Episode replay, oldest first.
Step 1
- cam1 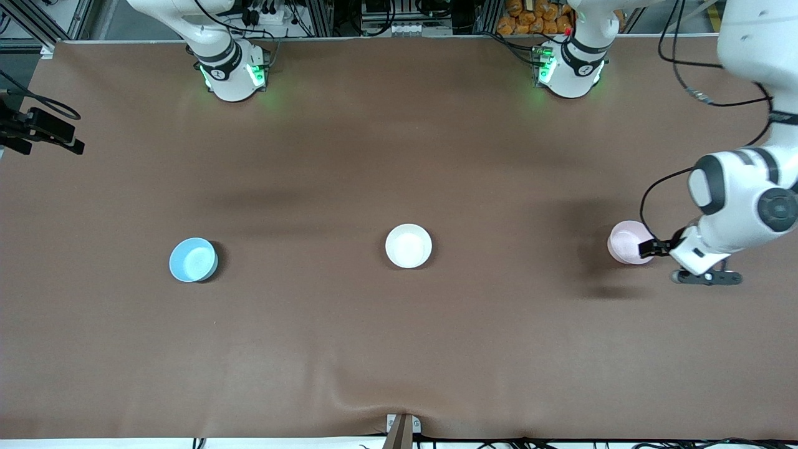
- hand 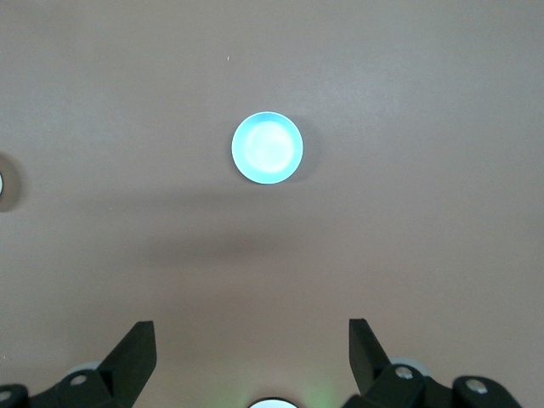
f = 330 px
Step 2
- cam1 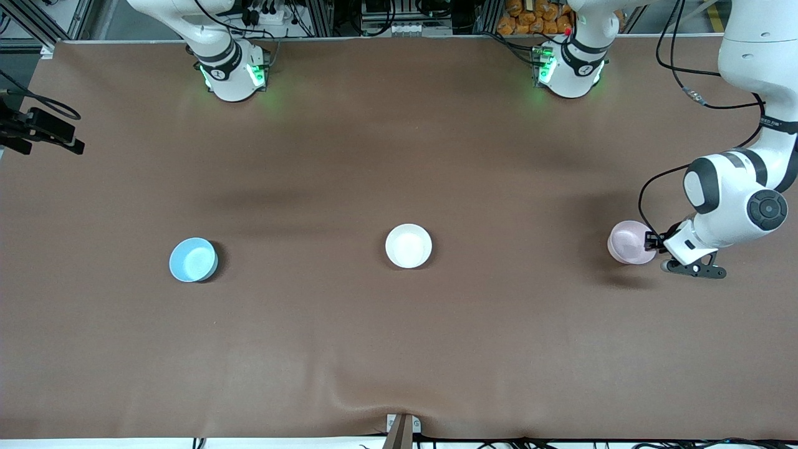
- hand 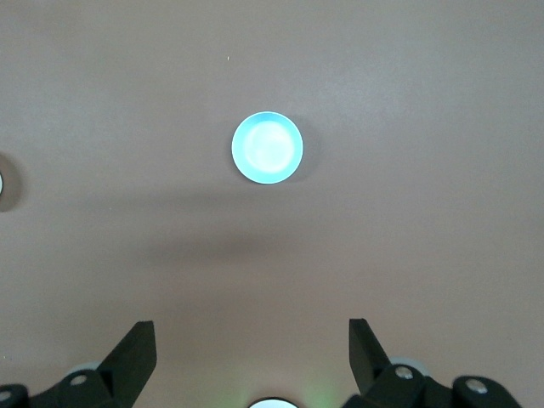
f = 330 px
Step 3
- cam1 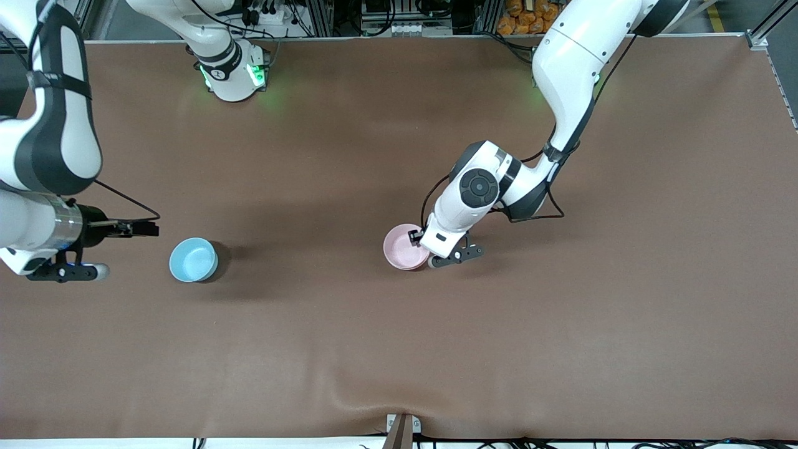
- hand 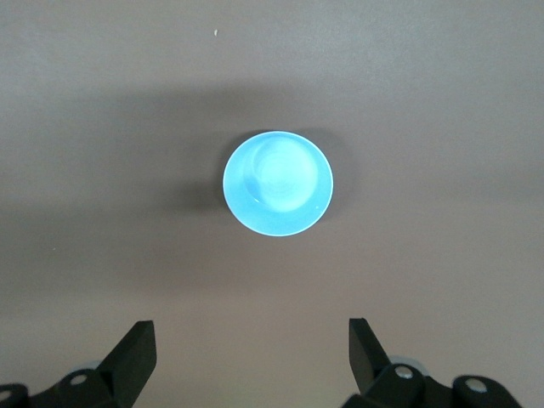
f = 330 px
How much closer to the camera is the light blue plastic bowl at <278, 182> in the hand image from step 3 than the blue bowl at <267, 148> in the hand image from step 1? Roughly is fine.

0.20 m

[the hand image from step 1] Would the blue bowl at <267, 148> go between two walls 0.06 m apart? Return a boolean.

false

